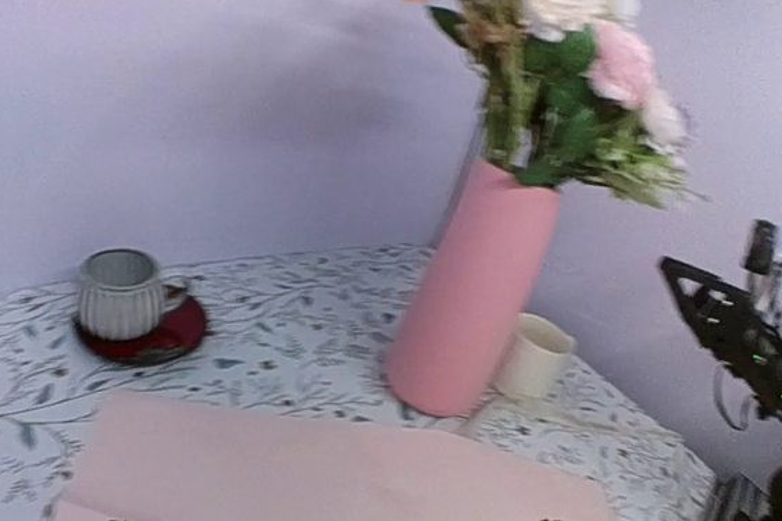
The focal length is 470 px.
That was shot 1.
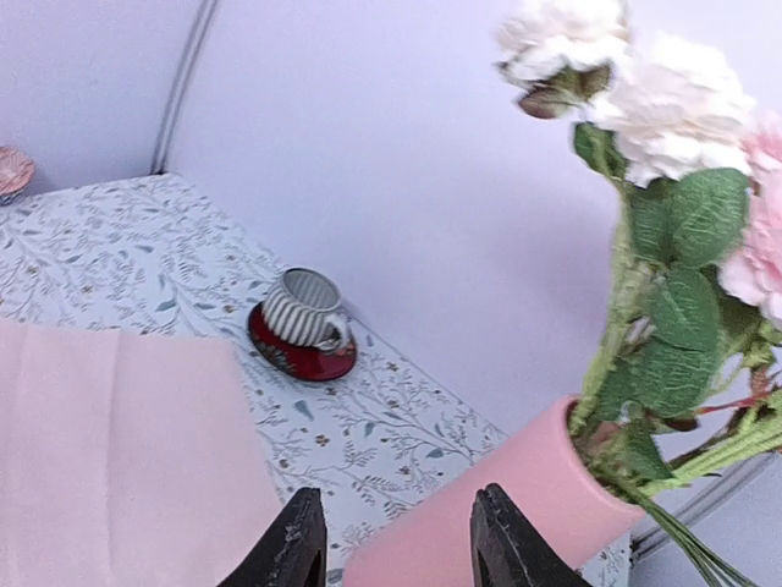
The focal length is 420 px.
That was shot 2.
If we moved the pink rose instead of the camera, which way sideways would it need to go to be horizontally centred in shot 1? left
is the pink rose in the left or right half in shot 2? right
